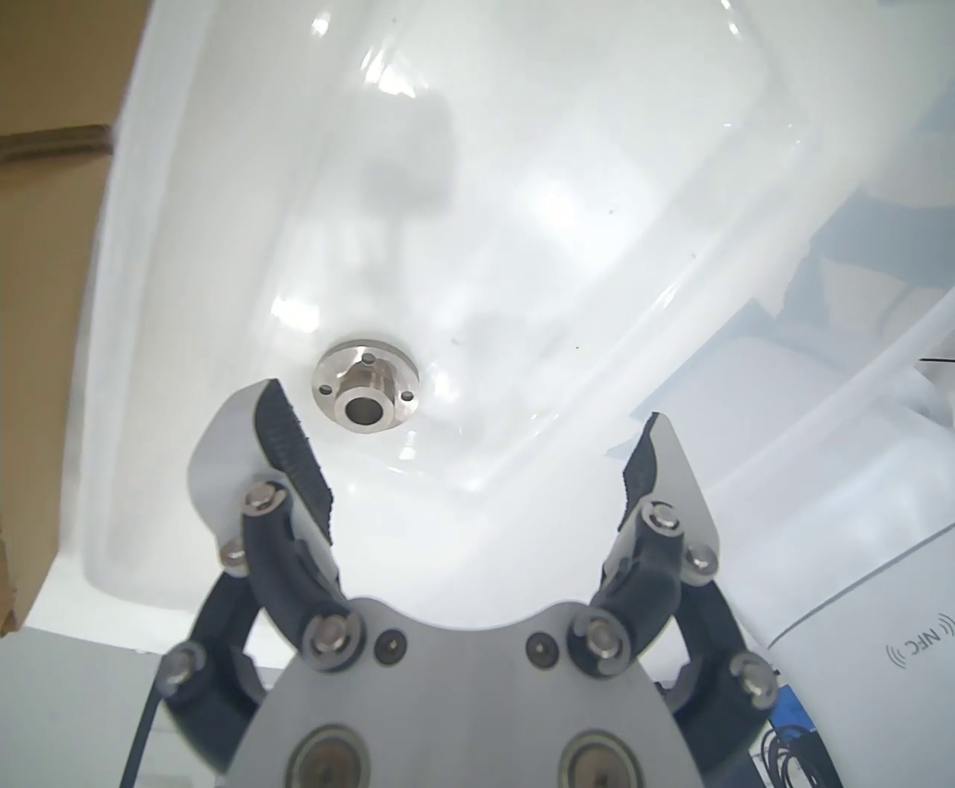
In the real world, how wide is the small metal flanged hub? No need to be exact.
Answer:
roughly 5 centimetres
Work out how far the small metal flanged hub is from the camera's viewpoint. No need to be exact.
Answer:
roughly 17 centimetres
